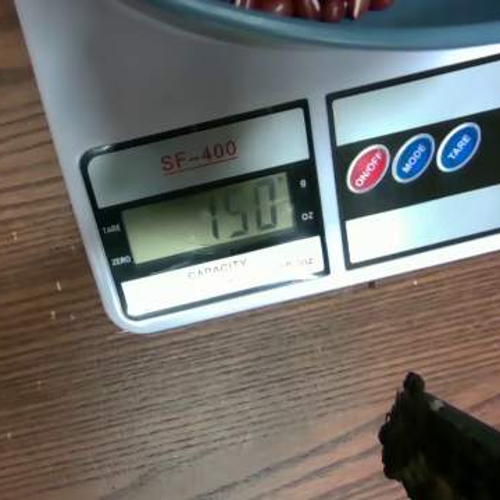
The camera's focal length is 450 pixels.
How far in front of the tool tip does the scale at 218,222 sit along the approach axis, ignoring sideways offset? 2.3 inches
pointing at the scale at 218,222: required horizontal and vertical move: right: 0.4 inches; up: 0.7 inches
